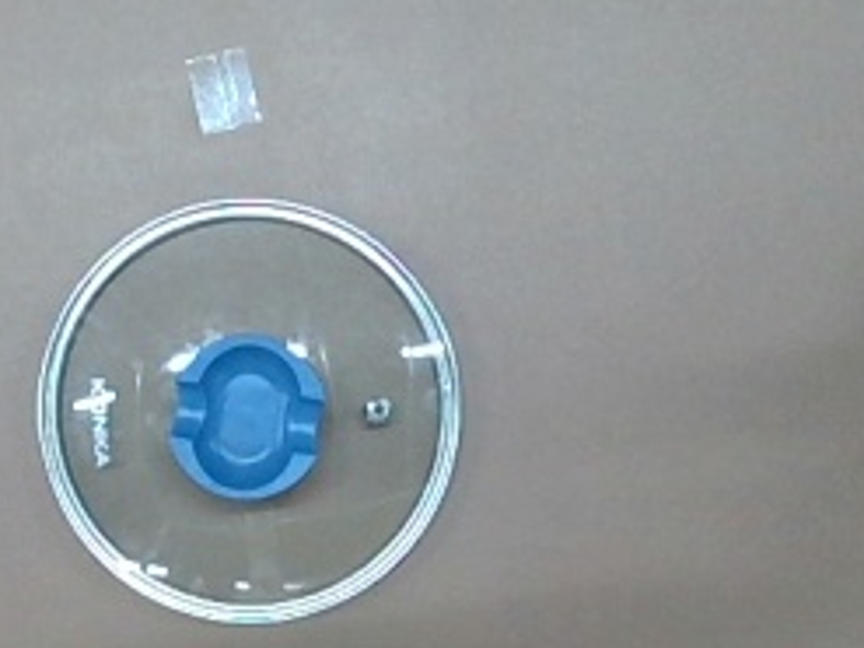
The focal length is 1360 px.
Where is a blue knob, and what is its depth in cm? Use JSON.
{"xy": [253, 401], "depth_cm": 50.6}
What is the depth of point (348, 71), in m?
0.539
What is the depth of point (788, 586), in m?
0.557
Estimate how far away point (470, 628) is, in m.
0.562
